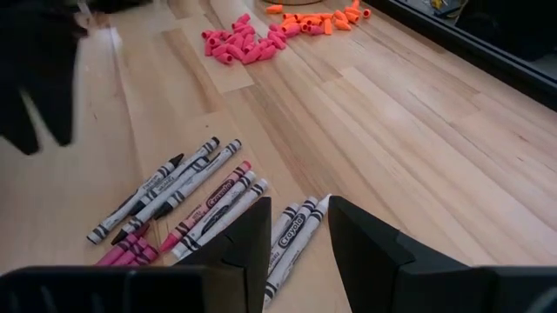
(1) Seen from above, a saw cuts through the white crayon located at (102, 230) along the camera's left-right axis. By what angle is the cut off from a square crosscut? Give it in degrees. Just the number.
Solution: 27
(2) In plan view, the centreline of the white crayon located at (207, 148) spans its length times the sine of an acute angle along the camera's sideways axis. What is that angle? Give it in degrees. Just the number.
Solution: 34
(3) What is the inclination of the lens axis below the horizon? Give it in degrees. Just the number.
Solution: 49
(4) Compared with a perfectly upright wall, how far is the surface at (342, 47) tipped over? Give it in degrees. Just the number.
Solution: 90
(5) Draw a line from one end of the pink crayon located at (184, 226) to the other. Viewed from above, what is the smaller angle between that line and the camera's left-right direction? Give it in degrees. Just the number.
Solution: 56
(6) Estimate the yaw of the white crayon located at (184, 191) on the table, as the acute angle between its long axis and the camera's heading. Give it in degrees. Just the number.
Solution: 32
